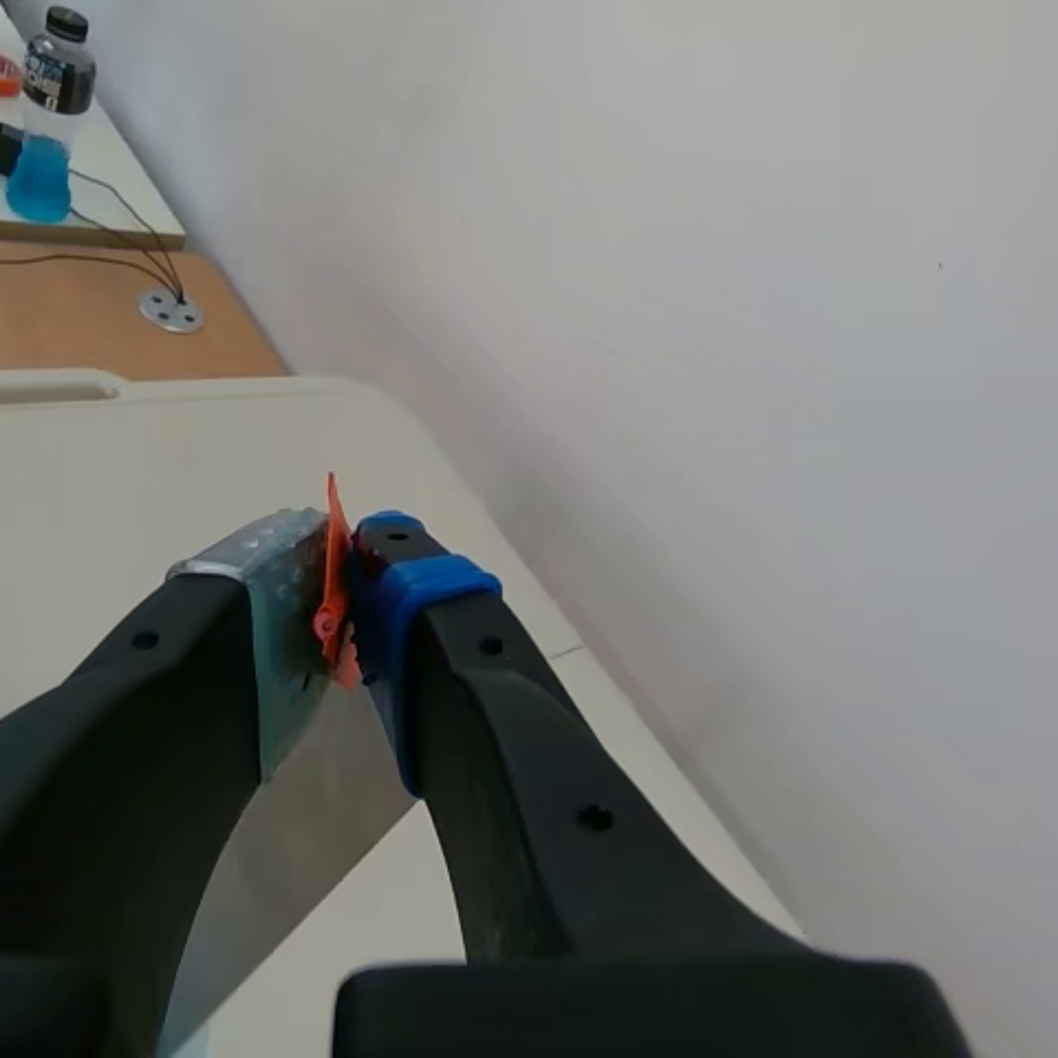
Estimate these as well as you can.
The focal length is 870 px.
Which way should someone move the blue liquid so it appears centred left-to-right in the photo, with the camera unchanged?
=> Right.
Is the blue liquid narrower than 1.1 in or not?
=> No.
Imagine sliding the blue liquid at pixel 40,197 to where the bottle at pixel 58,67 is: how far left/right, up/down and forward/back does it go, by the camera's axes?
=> Right 2.5 in; up 3.7 in; back 4.0 in.
